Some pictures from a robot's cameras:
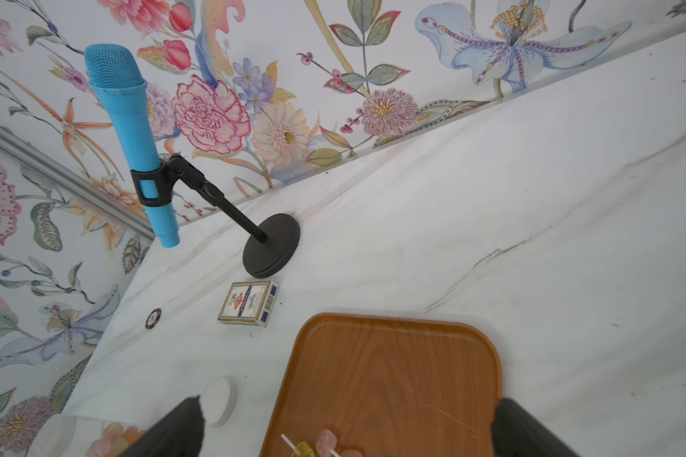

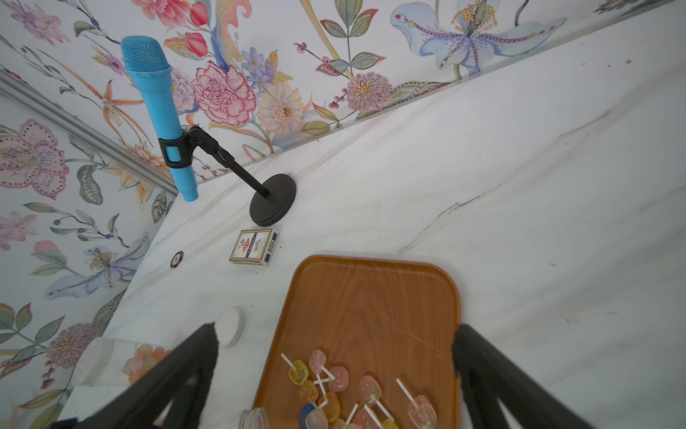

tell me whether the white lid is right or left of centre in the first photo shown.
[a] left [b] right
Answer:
a
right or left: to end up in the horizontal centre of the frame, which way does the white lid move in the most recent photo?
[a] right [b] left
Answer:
a
